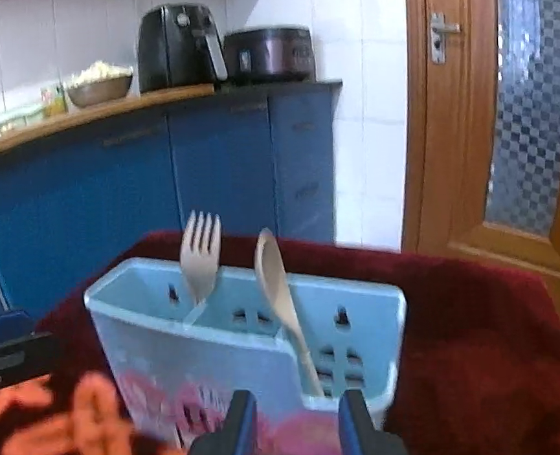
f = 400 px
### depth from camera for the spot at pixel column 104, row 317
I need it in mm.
222

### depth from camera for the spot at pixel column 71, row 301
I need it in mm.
431

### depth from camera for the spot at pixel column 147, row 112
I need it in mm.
811

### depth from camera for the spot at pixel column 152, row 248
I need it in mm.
561

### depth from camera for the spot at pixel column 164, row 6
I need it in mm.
1022

